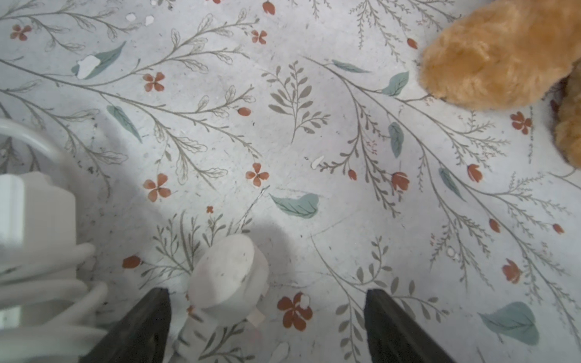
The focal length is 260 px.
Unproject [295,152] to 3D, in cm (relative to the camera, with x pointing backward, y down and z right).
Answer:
(-16.0, -1.7, 0.2)

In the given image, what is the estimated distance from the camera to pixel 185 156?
0.145 m

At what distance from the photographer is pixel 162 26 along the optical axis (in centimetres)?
16.1

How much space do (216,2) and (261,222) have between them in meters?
0.150

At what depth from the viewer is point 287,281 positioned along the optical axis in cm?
14.2

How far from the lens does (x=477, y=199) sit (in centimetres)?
17.9

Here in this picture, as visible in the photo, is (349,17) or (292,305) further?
(349,17)

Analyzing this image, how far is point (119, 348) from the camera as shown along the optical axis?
72mm

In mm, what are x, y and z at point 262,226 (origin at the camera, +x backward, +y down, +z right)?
(-146, 23, -16)

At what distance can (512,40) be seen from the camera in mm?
149

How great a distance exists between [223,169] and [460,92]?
155mm

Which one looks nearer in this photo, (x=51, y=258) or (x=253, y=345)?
(x=51, y=258)

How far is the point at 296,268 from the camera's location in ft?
0.475

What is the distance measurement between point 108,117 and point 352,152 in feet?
0.489

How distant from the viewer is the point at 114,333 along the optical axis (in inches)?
2.92

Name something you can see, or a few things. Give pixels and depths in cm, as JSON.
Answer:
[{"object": "brown plush", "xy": [522, 50], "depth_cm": 15.0}]

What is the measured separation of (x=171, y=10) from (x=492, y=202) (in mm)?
245

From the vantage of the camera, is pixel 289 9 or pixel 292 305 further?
pixel 289 9
